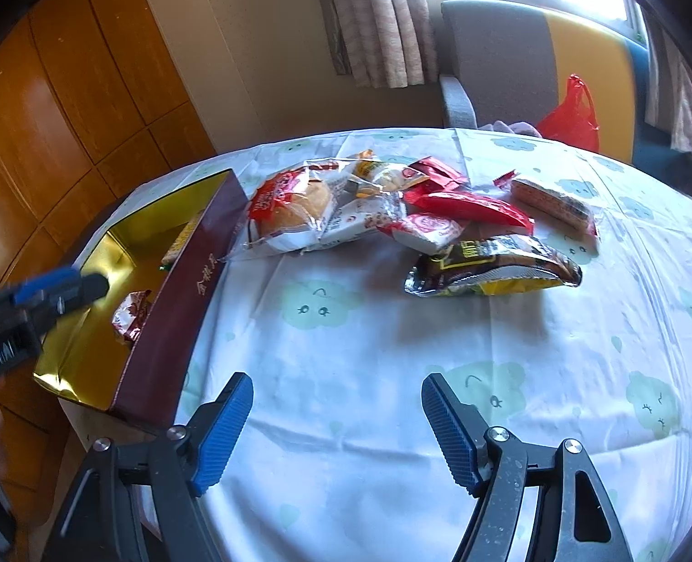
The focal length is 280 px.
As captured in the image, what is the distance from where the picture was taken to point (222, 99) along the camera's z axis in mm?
1277

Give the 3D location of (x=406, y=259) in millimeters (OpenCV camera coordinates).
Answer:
(46, -17, 213)

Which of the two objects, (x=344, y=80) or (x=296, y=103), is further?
(x=296, y=103)

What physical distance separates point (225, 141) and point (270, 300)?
1752 mm

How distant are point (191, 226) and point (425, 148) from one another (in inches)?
12.10

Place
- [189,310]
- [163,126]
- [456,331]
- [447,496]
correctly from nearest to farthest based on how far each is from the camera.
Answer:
1. [447,496]
2. [456,331]
3. [189,310]
4. [163,126]

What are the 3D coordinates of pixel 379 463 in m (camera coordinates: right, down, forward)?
(0.018, 0.092, 0.120)

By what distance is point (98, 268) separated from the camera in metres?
0.31

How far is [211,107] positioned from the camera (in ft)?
4.37

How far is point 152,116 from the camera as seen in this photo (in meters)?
1.07

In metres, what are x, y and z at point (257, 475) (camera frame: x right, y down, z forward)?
(-0.049, 0.107, 0.122)

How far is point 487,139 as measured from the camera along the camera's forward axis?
33.1 centimetres

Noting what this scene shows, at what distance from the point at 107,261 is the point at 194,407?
0.35m

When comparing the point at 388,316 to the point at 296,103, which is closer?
the point at 388,316

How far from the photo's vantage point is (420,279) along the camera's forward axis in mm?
173

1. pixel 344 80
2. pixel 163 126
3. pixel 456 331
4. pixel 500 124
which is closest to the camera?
pixel 456 331

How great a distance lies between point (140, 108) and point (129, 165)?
342mm

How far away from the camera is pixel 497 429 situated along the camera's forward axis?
69 mm

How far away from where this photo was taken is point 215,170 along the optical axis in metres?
0.46

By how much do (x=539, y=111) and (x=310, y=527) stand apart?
1.15 metres

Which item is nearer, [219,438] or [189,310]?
[219,438]

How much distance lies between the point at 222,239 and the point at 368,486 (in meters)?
0.23

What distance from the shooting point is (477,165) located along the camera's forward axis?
0.945 feet
